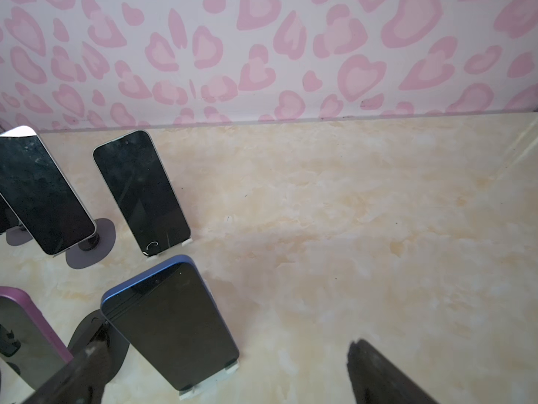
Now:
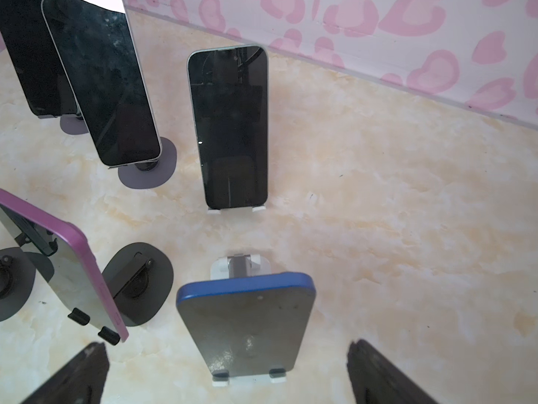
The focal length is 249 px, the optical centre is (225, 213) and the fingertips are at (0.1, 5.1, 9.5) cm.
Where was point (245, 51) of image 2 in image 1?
[132, 136]
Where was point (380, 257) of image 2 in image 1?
[289, 242]
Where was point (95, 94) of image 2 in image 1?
[28, 201]
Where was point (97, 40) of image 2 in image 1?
[21, 162]
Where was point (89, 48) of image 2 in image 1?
[16, 170]
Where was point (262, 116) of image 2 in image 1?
[162, 174]
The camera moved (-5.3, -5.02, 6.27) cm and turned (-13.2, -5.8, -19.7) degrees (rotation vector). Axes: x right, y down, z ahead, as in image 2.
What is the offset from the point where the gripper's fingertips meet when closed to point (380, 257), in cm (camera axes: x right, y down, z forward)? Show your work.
Match in image 1: (289, 242)
Lens distortion: small
With the camera's turn undone = (289, 242) rotated by (13.2, 5.8, 19.7) degrees = (311, 210)
Disparity in x = 311 - 380 = -69 px
Pixels from centre = 311 - 225 = 86 px
Depth = (focal length · move right - pixels from centre · move ahead) / disparity = (249 · (-5.3) - 86 · 6.27) / (-69) = (-1319.7 - 539.22) / (-69) = -1858.92 / (-69) = 26.9 cm
Right of the camera ≈ 16.8 cm
Down from the camera ≈ 4.4 cm
From the fingertips = (right, down, depth) - fingertips = (16.8, 4.4, 26.9) - (0.1, 5.1, 9.5) = (16.7, -0.7, 17.4) cm
Between the fingers? no
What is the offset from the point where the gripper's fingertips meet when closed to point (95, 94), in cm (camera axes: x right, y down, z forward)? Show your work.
Match in image 1: (28, 201)
Lens distortion: small
With the camera's turn undone = (28, 201) rotated by (13.2, 5.8, 19.7) degrees = (79, 83)
Disparity in x = 79 - 95 = -16 px
Pixels from centre = 79 - 225 = -146 px
Depth = (focal length · move right - pixels from centre · move ahead) / disparity = (249 · (-5.3) - (-146) · 6.27) / (-16) = (-1319.7 - (-915.42)) / (-16) = -404.28 / (-16) = 25.3 cm
Right of the camera ≈ -13.2 cm
Down from the camera ≈ -11.3 cm
From the fingertips = (right, down, depth) - fingertips = (-13.2, -11.3, 25.3) - (0.1, 5.1, 9.5) = (-13.3, -16.4, 15.8) cm
Between the fingers? no
